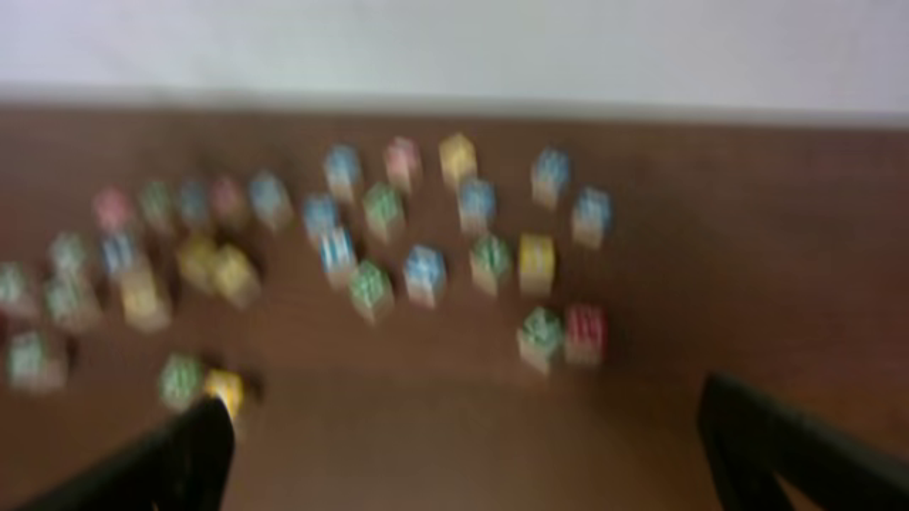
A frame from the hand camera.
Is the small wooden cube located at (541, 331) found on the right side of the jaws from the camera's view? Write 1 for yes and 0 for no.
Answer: 1
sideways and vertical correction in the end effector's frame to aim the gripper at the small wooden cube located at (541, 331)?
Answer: 7.9 cm to the right; 16.0 cm down
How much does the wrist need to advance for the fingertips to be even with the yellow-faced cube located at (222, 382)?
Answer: 25.2 cm
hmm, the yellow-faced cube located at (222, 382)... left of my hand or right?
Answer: Left
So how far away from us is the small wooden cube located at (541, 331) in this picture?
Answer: 40.5 cm
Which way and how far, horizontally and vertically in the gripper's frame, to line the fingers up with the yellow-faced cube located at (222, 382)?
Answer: 20.5 cm to the left; 20.4 cm down
